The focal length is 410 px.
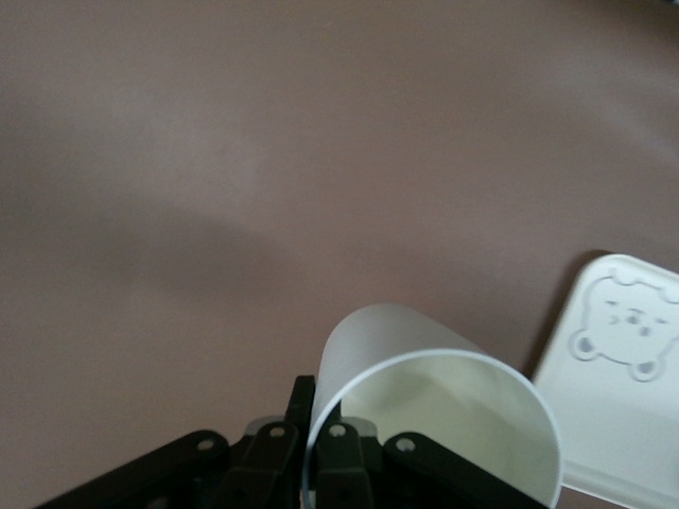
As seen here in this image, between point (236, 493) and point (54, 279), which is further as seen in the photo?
point (54, 279)

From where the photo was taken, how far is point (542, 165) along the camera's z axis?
0.360 m

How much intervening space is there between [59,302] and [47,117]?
6.38 inches

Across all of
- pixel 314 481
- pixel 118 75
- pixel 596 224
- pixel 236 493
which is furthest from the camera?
pixel 596 224

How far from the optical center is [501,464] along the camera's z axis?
154 mm

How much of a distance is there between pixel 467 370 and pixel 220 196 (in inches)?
10.19

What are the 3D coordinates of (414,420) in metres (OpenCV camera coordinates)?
(0.035, 0.080, 0.203)

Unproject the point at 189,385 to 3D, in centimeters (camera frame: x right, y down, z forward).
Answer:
(-14.2, 11.7, 38.0)

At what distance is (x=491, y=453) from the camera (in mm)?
161

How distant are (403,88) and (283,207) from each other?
14.5 centimetres

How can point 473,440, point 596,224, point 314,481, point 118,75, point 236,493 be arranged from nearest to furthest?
point 236,493 → point 314,481 → point 473,440 → point 118,75 → point 596,224

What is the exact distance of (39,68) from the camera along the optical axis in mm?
344

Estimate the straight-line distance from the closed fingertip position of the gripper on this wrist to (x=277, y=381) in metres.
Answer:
0.228

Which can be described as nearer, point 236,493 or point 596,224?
point 236,493

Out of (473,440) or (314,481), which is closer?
(314,481)

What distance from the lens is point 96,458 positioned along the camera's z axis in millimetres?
387

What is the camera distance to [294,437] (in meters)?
0.115

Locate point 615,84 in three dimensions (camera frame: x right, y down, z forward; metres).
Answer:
(0.236, -0.151, 0.352)

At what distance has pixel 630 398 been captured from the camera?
0.385 meters

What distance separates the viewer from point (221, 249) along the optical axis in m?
0.365

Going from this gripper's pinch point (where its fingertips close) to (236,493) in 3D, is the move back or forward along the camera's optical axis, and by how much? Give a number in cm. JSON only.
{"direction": "back", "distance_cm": 7.9}

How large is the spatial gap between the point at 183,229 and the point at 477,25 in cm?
30.8

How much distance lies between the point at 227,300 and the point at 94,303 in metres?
0.120

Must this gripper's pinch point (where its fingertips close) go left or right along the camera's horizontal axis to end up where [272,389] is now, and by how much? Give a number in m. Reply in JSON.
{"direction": "left", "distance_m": 0.055}

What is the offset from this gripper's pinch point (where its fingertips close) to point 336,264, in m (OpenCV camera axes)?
(0.005, -0.057, 0.204)

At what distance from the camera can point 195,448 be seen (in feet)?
0.353

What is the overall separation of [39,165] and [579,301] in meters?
0.493
